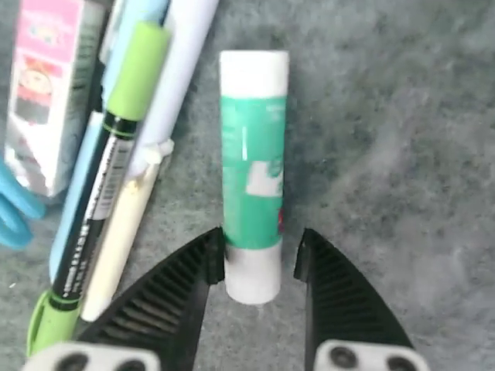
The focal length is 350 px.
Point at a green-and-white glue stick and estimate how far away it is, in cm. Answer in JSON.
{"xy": [253, 75], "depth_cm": 9.2}
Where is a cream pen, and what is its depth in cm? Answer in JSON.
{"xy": [188, 26], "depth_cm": 9.7}
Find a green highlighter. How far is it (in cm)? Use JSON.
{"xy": [57, 308], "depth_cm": 12.1}
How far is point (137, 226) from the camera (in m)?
0.122
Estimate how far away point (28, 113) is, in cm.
9.9
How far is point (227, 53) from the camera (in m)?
0.093
